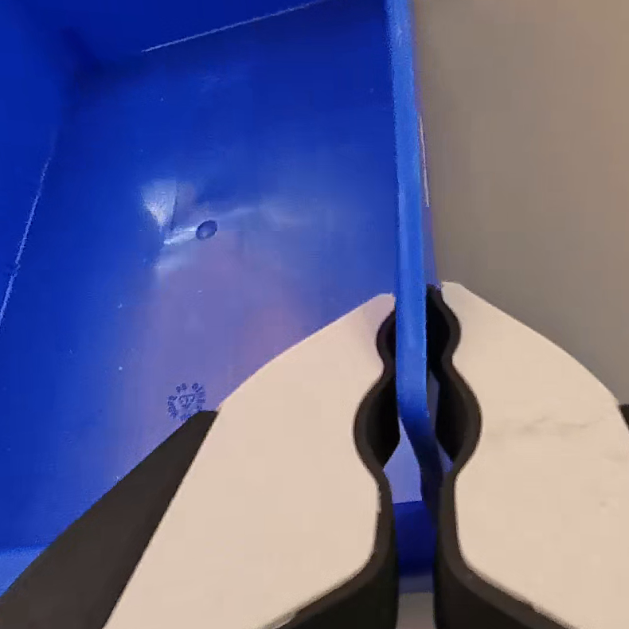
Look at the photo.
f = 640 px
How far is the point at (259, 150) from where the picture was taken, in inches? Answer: approx. 11.3 in
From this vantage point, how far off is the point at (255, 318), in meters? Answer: approx. 0.241 m
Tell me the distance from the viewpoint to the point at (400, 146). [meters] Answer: approx. 0.129 m
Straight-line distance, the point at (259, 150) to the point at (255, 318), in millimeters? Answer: approx. 85 mm
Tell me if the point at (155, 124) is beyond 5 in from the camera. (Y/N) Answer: Y
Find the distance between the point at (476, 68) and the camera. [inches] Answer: approx. 10.6 in
